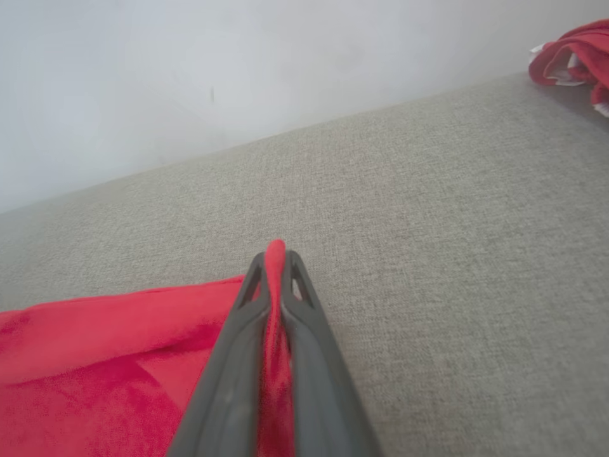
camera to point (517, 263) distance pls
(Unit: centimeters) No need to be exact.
around 13 cm

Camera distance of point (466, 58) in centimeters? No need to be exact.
around 37 cm

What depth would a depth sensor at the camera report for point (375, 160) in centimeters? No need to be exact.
around 22 cm

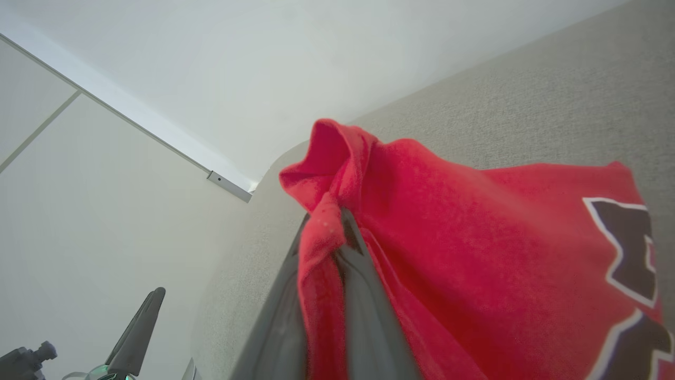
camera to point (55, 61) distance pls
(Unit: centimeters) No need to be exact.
around 68 cm

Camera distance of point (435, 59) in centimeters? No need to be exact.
around 46 cm

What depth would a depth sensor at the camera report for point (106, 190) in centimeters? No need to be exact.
around 79 cm

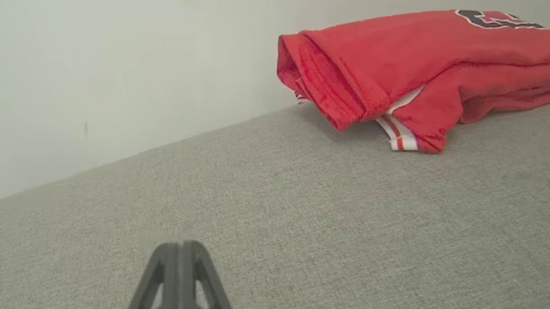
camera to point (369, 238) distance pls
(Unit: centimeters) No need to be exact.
around 27 cm

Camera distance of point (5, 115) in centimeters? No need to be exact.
around 56 cm

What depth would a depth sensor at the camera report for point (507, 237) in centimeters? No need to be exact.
around 26 cm

